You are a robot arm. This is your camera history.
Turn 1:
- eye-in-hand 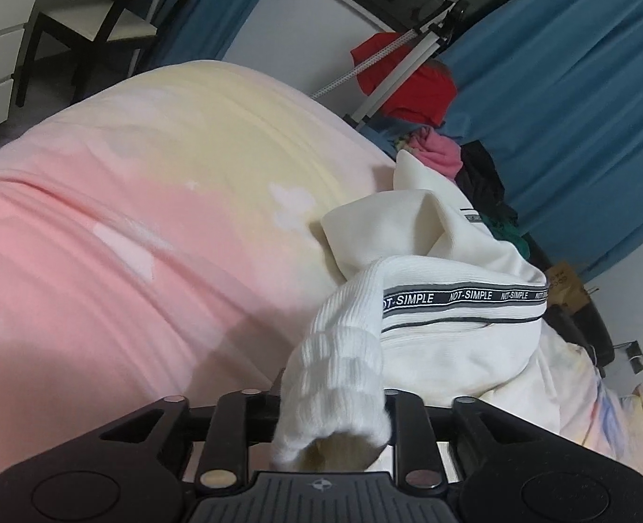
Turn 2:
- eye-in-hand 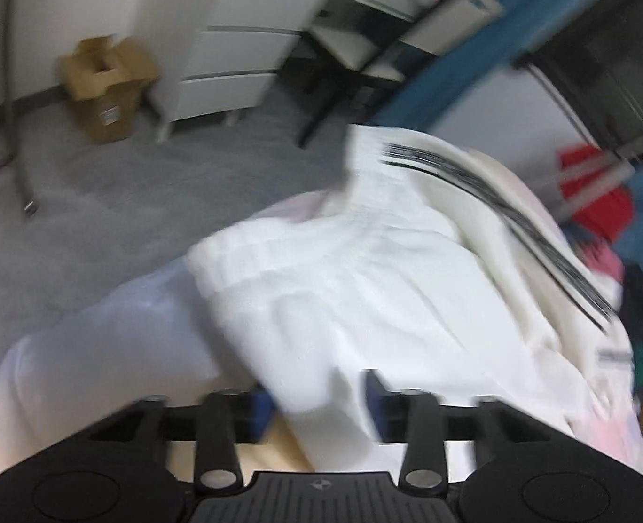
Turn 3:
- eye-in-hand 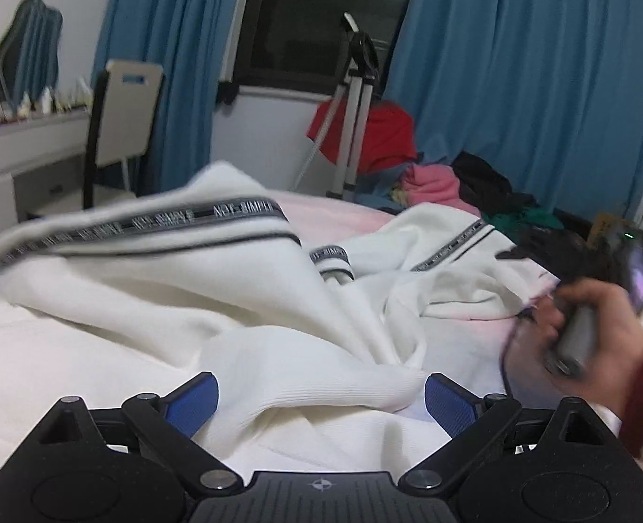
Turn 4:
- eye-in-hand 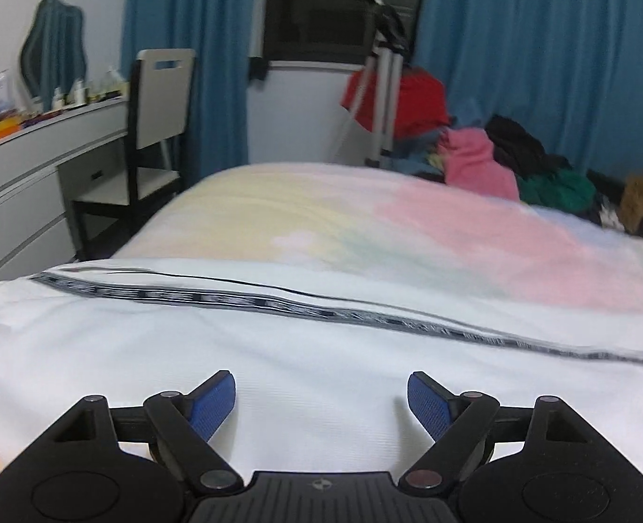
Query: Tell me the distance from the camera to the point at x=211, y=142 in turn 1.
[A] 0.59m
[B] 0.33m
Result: [B]
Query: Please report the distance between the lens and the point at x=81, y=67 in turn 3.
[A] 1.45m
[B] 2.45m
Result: [A]
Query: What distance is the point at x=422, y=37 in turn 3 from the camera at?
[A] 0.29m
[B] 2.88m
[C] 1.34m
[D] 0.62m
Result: [C]
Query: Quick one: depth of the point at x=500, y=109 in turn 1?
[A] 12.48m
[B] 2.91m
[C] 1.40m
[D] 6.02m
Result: [C]
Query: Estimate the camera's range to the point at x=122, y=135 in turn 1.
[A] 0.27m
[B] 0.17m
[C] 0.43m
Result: [A]
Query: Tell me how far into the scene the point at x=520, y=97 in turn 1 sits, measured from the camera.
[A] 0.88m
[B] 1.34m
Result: [B]
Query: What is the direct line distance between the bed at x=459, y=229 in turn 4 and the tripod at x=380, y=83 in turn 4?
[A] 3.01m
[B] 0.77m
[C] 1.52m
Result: [B]
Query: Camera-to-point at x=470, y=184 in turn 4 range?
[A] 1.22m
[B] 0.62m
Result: [A]
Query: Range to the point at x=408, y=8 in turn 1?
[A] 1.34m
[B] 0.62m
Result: [A]
